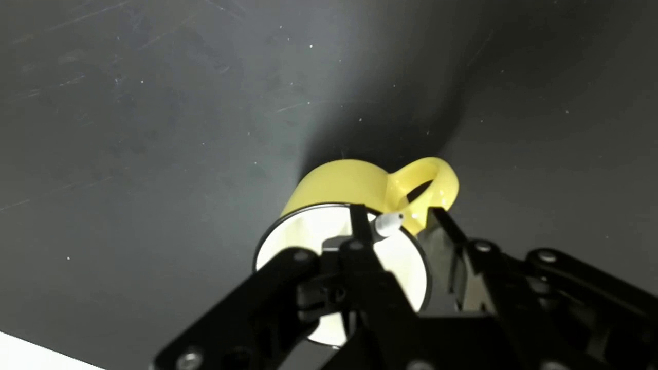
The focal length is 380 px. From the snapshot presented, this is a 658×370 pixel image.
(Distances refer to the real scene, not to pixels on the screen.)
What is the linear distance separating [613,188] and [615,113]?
0.052 m

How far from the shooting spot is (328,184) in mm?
216

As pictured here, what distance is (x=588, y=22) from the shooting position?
8.54 inches

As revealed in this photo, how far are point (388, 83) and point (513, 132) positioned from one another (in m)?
0.088

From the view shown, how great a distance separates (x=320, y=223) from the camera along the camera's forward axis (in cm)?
19.1

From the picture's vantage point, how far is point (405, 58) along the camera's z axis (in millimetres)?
235

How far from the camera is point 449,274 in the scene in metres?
0.141

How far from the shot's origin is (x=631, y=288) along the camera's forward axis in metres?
0.105

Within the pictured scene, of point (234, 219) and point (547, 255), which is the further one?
point (234, 219)

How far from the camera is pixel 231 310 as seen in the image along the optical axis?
0.311ft

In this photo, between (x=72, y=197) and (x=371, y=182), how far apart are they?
24.9 cm

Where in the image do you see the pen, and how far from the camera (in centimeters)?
(388,224), 16.5 centimeters

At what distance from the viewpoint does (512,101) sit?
0.239 meters

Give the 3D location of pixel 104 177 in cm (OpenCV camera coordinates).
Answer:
(-17.7, -0.7, 29.5)

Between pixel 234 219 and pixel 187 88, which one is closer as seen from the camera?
pixel 187 88

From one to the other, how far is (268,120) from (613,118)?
221 millimetres

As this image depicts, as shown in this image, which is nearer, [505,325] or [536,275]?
[505,325]

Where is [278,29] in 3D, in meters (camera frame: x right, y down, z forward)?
(-0.033, -0.099, 0.237)
